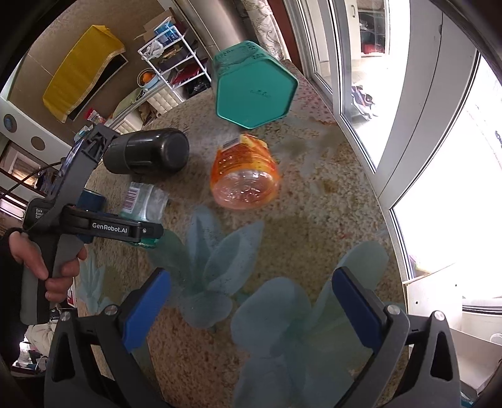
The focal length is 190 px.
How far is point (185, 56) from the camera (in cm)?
99.1
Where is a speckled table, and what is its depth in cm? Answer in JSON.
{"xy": [314, 220], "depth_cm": 18.9}
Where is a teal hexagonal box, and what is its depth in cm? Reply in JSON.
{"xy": [254, 91], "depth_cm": 19.5}
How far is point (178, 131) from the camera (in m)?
0.239
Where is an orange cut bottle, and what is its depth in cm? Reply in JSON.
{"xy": [245, 173], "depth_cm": 16.1}
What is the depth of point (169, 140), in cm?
22.5
